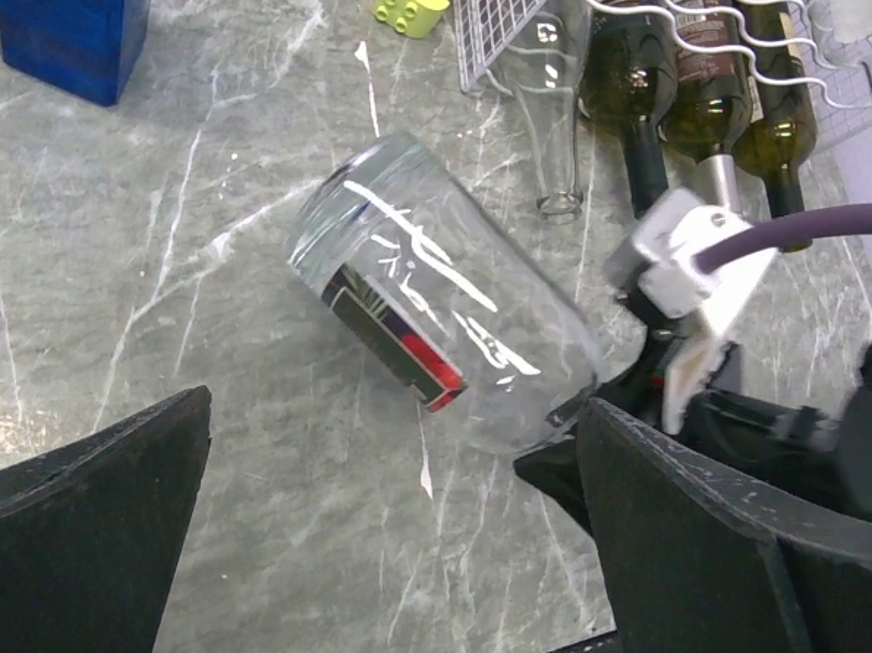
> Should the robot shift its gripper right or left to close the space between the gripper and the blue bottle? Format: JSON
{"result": "left"}
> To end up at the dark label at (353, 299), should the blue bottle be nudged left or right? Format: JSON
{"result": "right"}
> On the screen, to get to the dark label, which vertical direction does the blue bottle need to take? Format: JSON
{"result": "down"}
